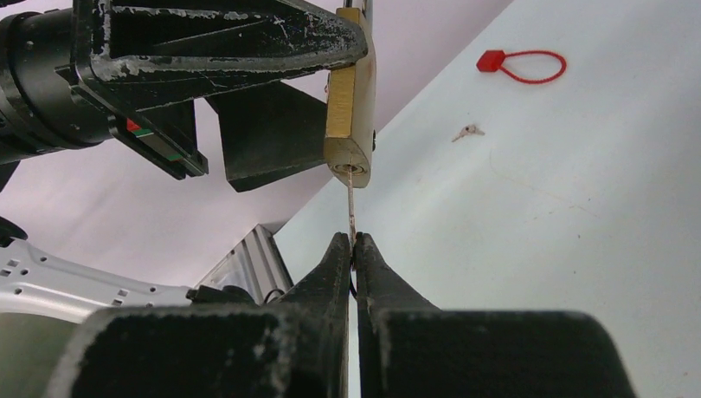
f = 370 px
Q1. Please determine how far apart the point at (602, 316) and the point at (392, 172) are. [m]
A1. 0.34

Q2. I'm checking: the point at (267, 53) further than 0.2 m from the camera?
A2. No.

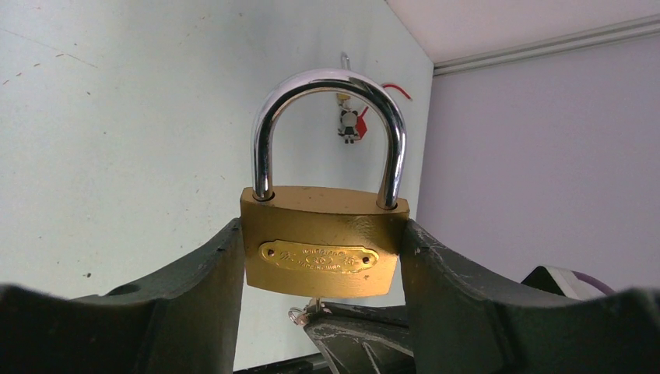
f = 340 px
Q3. Please determine how far apart the point at (313, 109) and the point at (390, 341) are. [m]
A3. 0.42

Q4. I'm checking: the point at (440, 141) further than 0.4 m from the camera?
A4. Yes.

